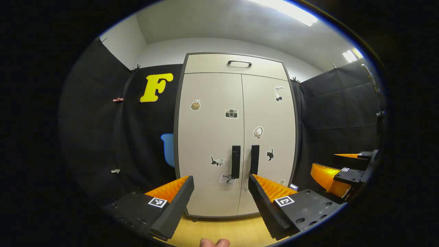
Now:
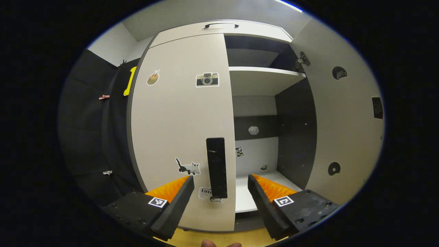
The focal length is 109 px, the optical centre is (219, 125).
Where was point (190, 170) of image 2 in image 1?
[218, 163]
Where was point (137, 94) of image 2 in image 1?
[182, 115]
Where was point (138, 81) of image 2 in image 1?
[181, 104]
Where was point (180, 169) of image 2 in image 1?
[212, 163]
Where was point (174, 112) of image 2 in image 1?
[212, 130]
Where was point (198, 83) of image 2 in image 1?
[226, 115]
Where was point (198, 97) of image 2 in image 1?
[226, 125]
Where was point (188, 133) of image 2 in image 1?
[220, 143]
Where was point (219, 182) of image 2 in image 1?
[236, 168]
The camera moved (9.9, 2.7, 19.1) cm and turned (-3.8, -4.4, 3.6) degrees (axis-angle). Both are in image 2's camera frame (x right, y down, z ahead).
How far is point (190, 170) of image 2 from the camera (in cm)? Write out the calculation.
Match in image 1: (218, 163)
Lens distortion: too large to triangulate
Depth by eye: about 21.2 cm
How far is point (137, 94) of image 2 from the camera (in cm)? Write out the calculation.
Match in image 1: (182, 115)
Lens distortion: too large to triangulate
Depth by eye: about 21.7 cm
